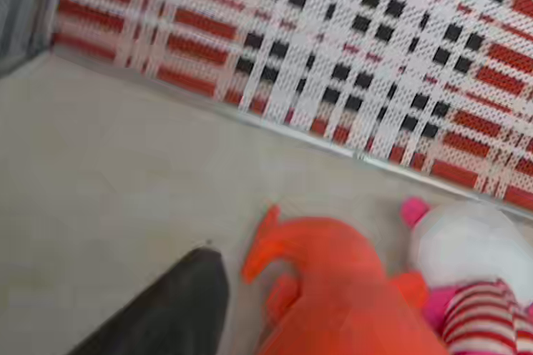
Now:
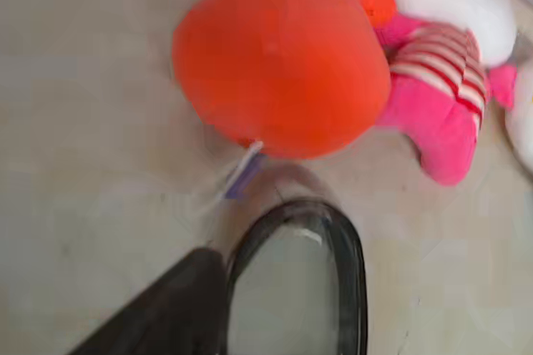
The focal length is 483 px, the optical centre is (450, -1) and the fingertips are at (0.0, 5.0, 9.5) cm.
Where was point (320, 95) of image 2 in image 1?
out of view
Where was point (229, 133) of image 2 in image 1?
out of view
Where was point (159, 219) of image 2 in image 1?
out of view
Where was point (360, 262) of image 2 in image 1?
out of view
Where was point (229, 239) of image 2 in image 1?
out of view
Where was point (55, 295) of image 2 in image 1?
out of view
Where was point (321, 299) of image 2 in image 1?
out of view
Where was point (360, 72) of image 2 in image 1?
out of view
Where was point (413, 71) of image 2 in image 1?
[470, 344]
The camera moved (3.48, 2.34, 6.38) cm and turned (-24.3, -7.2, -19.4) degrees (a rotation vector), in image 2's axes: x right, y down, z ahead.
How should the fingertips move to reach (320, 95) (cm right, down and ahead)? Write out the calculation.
Match in image 1: out of view, so can't triangulate
Estimated depth ≈ 25.7 cm
Right of the camera ≈ -6.9 cm
Down from the camera ≈ 4.8 cm
Offset = (right, down, depth) - fingertips = (-6.9, 4.8, 25.7) - (0.0, 5.0, 9.5) = (-6.9, -0.2, 16.2) cm
Between the fingers? no
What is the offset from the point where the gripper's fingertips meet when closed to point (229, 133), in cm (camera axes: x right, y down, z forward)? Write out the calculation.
Match in image 1: out of view, so can't triangulate
Estimated depth ≈ 25.5 cm
Right of the camera ≈ -11.7 cm
Down from the camera ≈ 6.6 cm
Offset = (right, down, depth) - fingertips = (-11.7, 6.6, 25.5) - (0.0, 5.0, 9.5) = (-11.7, 1.6, 16.0) cm
Between the fingers? no
